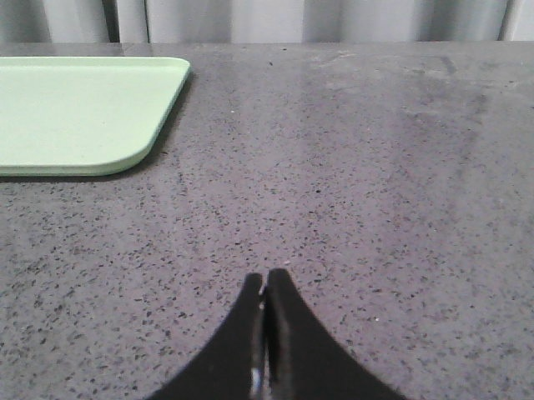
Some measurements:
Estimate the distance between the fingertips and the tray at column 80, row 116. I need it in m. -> 0.318 m.
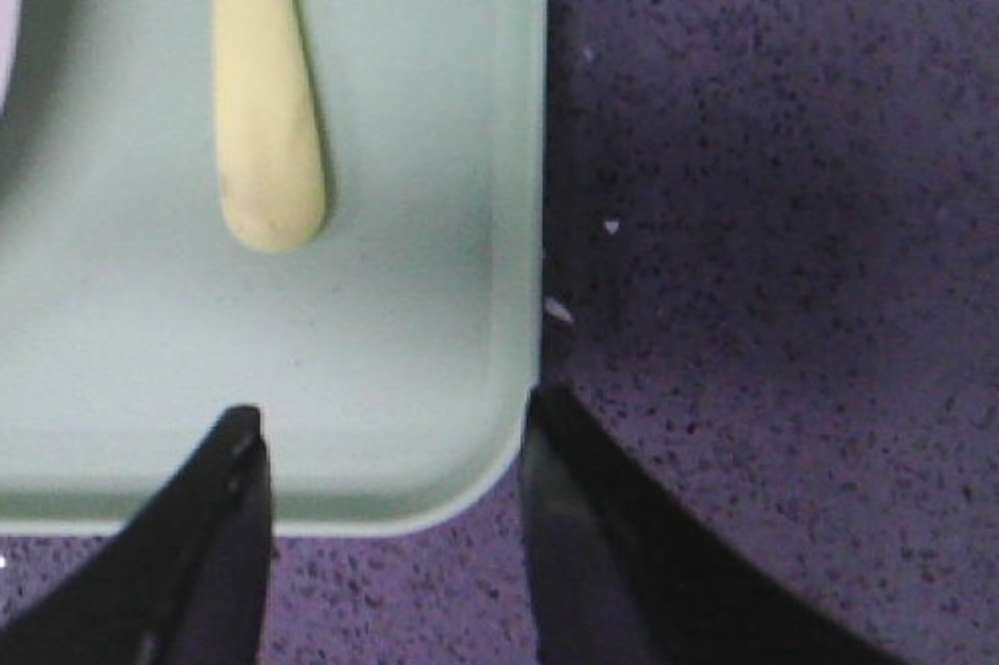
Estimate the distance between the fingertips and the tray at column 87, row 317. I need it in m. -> 0.122 m.
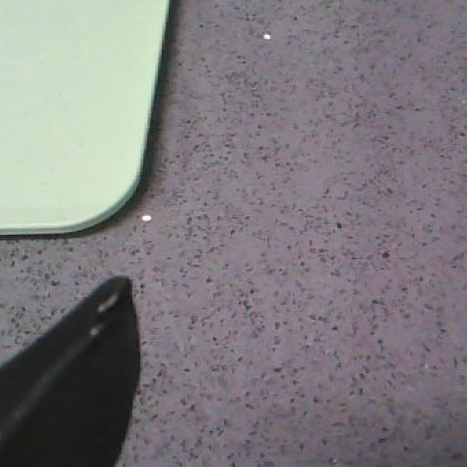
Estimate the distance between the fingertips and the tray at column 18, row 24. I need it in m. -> 0.365 m.
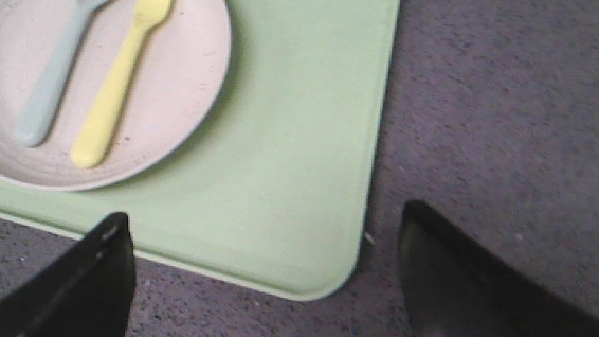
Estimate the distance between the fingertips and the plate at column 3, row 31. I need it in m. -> 0.335 m.
